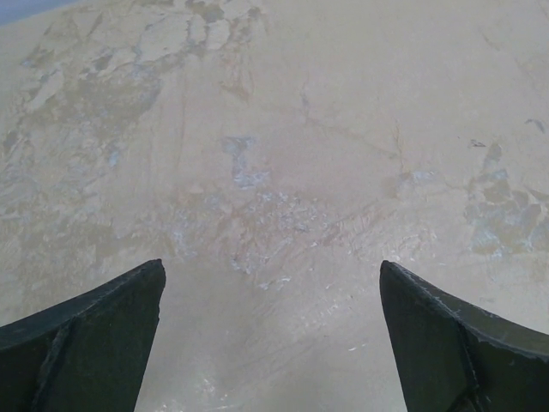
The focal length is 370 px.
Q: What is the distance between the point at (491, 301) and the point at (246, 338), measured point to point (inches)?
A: 7.9
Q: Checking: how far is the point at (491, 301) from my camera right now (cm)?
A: 29.1
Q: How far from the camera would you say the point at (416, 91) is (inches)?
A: 14.5
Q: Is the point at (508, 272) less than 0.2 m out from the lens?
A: Nope.
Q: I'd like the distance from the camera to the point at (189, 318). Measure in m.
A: 0.289
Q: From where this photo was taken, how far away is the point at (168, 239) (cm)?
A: 31.2
